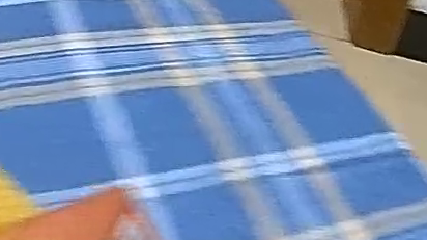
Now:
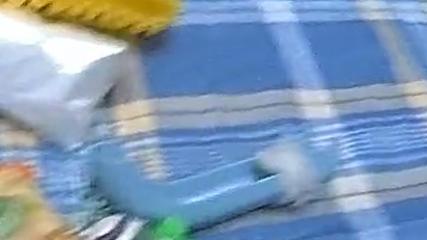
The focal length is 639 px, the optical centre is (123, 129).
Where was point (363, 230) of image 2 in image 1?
out of view
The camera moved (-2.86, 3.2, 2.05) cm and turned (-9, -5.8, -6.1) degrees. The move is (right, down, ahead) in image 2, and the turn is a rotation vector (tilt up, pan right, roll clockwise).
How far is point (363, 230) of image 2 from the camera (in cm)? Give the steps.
Same point in image 1: out of view, so can't triangulate
Estimated depth ≈ 18.9 cm
